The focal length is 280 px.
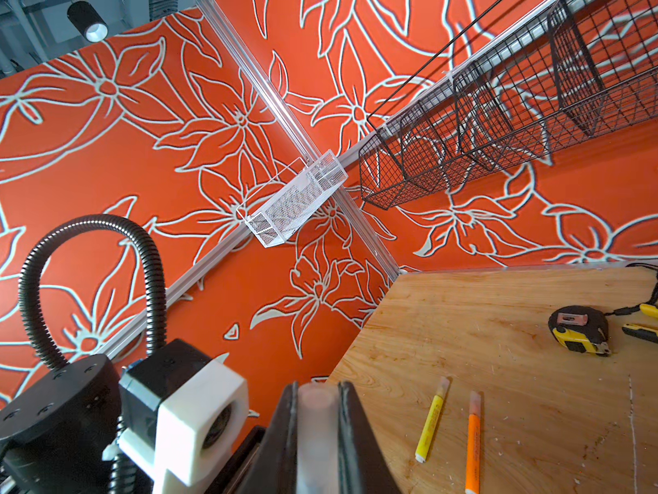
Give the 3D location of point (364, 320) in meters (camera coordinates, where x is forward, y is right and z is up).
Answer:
(0.894, 0.109, -0.217)

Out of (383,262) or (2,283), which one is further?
(383,262)

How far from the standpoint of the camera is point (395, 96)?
56.5 cm

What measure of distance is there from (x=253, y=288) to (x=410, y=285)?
0.448 m

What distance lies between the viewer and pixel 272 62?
0.722 meters

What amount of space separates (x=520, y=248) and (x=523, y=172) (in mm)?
173

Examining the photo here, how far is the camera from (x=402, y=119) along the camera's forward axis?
546mm

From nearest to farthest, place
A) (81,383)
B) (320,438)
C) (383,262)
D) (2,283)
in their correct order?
(320,438), (81,383), (2,283), (383,262)

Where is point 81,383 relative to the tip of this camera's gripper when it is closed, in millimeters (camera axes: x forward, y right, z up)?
(64, -142, -28)

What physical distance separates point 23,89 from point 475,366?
1.014 meters

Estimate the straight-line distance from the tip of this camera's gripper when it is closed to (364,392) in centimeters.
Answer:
59.3

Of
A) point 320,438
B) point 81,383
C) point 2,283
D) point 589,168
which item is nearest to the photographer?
point 320,438

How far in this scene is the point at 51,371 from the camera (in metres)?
0.178

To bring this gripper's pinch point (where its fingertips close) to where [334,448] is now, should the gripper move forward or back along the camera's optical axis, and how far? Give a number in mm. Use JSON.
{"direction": "back", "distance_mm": 29}

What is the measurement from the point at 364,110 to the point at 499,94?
0.900 feet

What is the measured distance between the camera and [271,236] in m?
0.647

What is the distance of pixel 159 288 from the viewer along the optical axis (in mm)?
160

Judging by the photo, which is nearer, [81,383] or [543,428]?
[81,383]

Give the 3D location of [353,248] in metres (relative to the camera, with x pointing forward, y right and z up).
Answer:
(0.904, 0.077, -0.004)

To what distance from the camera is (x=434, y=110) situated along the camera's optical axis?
1.702 feet

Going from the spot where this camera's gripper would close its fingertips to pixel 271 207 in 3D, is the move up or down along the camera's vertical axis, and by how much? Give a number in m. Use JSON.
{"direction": "up", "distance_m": 0.132}

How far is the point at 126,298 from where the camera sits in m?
0.586

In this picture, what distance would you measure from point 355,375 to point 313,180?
0.459 m

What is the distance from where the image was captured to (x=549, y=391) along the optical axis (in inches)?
15.99

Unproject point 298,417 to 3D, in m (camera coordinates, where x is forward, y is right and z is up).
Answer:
(0.076, -0.009, -0.043)

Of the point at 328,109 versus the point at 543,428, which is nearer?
the point at 543,428

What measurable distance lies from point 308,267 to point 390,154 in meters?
0.375
